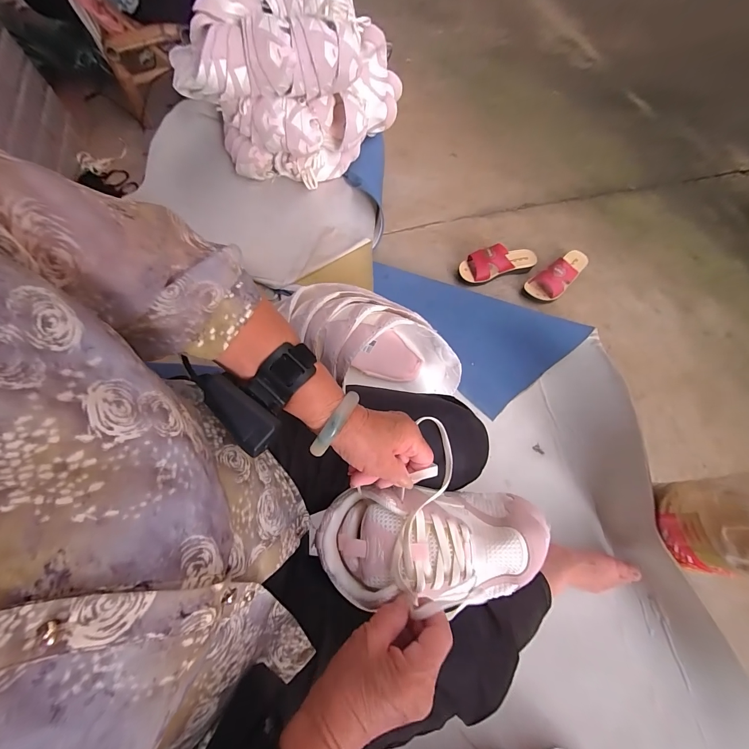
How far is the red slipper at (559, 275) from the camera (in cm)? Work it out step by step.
Edges: (530, 297), (587, 256)
Real span across the view ≈ 19.4 cm
Span in the image = √((587 − 530)² + (297 − 256)²) = 70 px
Focal length ≈ 340 px
Depth = focal length × real span / span in the image = 340 × 19.4 / 70 = 94.2 cm
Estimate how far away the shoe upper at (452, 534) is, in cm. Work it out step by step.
Edges: (314, 540), (545, 559)
Real span across the view ≈ 22.9 cm
Span in the image = √((545 − 314)² + (559 − 540)²) = 232 px
Depth = focal length × real span / span in the image = 340 × 22.9 / 232 = 33.6 cm
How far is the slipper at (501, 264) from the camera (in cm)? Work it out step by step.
Edges: (458, 273), (532, 251)
Real span across the view ≈ 21.7 cm
Span in the image = √((532 − 458)² + (273 − 251)²) = 77 px
Depth = focal length × real span / span in the image = 340 × 21.7 / 77 = 95.8 cm
